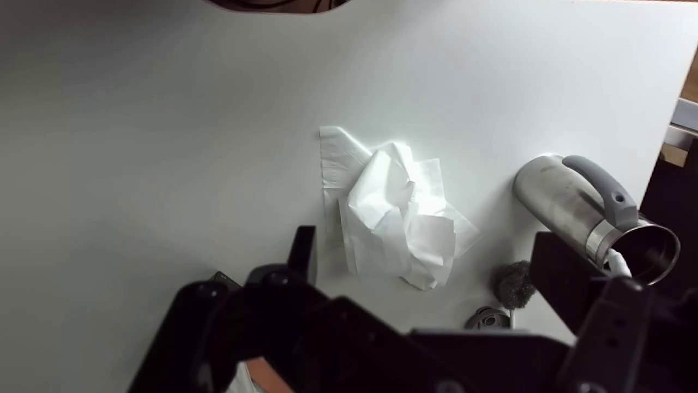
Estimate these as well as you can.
**Give a pixel on a rounded steel jug, and its distance along the optical axis in centimetres.**
(x=567, y=196), 52.7 cm

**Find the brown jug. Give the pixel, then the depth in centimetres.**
can't see any brown jug

